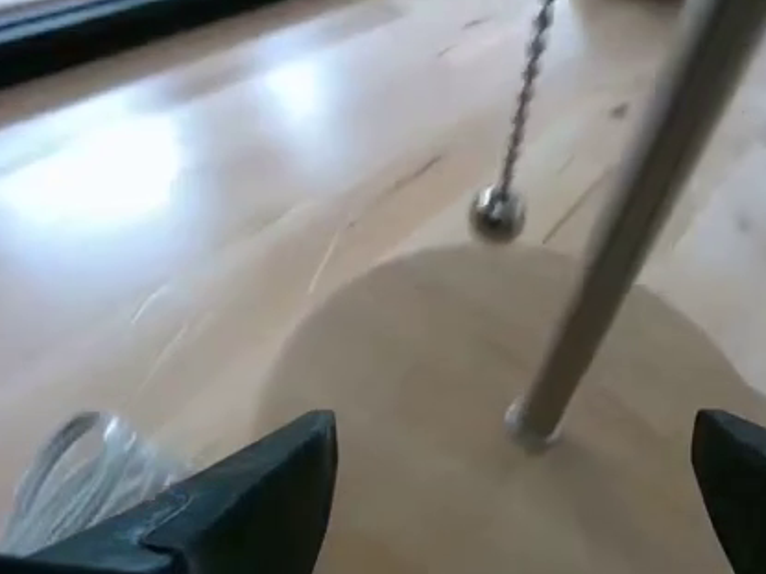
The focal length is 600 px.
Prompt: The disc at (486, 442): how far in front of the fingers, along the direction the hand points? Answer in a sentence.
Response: The fingertips would come level with the disc at (486, 442) after a forward move of 7.4 centimeters.

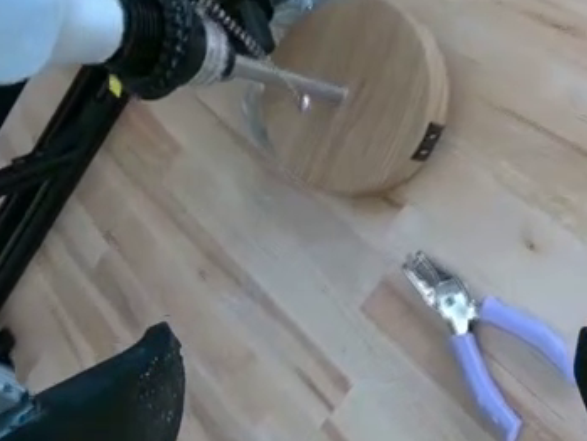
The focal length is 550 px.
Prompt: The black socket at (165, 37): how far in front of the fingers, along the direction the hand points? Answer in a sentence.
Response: The fingertips would come level with the black socket at (165, 37) after a forward move of 20.6 centimeters.

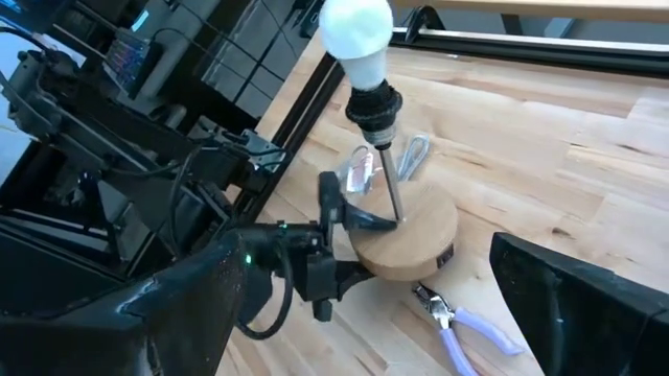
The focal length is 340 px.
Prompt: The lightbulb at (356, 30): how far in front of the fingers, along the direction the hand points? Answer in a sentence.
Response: The fingertips would come level with the lightbulb at (356, 30) after a forward move of 18.4 centimeters.

